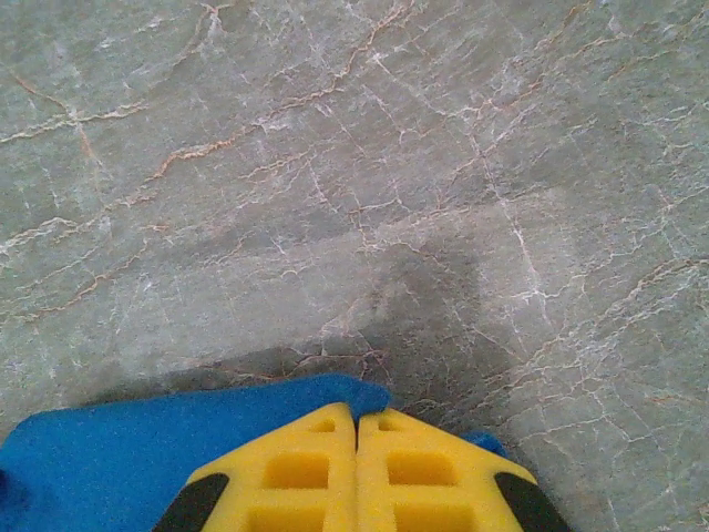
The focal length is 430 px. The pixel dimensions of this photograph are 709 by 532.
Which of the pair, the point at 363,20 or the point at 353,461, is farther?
the point at 363,20

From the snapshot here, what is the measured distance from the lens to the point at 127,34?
0.168 meters

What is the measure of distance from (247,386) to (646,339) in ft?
0.441

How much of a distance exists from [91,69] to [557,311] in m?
0.196

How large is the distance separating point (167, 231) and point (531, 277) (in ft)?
0.431

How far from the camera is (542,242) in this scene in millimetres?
141

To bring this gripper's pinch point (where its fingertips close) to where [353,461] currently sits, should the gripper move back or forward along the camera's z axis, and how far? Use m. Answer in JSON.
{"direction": "back", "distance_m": 0.025}

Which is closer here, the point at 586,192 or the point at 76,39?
the point at 586,192

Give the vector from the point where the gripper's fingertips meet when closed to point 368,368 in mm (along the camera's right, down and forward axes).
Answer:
(3, 1, 56)

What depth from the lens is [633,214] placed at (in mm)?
137

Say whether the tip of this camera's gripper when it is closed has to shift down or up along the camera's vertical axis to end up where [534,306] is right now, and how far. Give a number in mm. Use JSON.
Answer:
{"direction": "up", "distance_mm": 21}

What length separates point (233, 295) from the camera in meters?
0.158

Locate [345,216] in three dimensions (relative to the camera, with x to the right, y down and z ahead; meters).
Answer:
(-0.005, -0.016, 0.152)

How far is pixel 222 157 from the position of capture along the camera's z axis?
16.0 centimetres

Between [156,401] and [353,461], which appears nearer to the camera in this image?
[353,461]

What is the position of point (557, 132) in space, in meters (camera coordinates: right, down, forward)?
(0.065, -0.042, 0.141)

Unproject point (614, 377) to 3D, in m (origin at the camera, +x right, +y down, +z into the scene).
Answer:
(0.081, 0.037, 0.137)

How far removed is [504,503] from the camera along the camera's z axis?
0.186 feet

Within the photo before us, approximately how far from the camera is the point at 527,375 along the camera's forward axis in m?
0.141

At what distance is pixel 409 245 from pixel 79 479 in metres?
0.139

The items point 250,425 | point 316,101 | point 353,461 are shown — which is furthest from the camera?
point 316,101

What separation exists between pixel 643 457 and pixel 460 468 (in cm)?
10.5

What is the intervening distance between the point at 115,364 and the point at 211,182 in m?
0.079

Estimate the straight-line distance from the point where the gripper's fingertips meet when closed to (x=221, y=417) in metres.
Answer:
0.064

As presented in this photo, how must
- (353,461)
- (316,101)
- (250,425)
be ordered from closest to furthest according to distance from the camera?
(353,461)
(250,425)
(316,101)

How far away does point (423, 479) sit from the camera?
7.3 cm

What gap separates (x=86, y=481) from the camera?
14.7 cm
